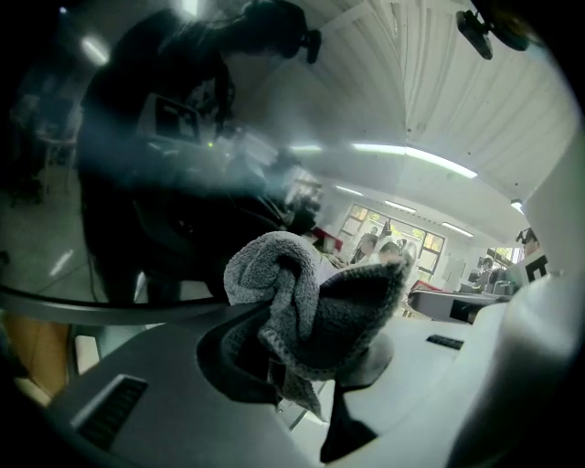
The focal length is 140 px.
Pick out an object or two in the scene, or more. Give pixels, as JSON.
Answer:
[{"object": "cloth", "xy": [292, 292]}]

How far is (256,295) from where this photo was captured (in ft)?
0.318
